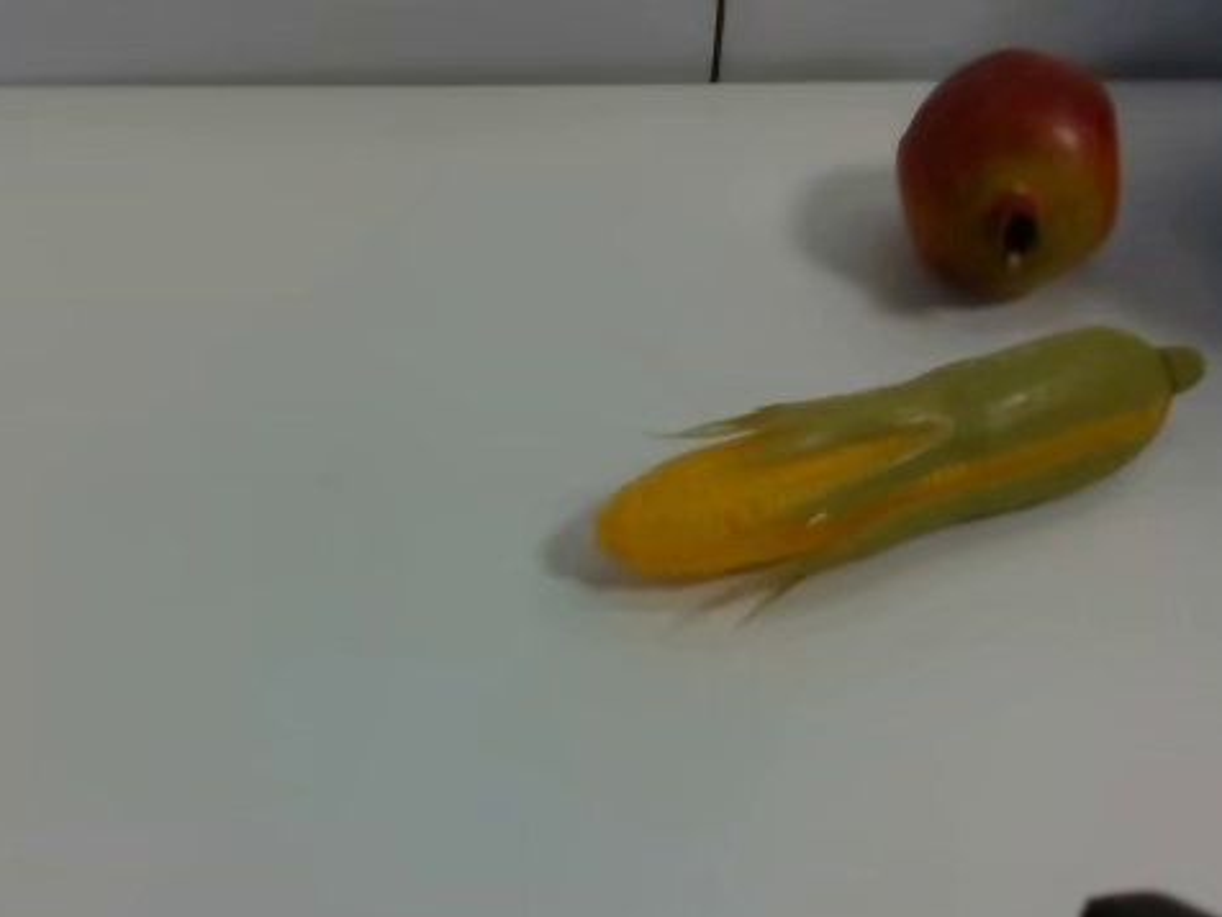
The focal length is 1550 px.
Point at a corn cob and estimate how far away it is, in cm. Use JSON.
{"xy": [886, 486], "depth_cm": 41.8}
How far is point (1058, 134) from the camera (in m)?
0.47
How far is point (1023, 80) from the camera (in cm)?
47.3
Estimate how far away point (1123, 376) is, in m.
0.44
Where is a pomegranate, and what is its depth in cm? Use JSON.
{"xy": [1010, 173], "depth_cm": 46.8}
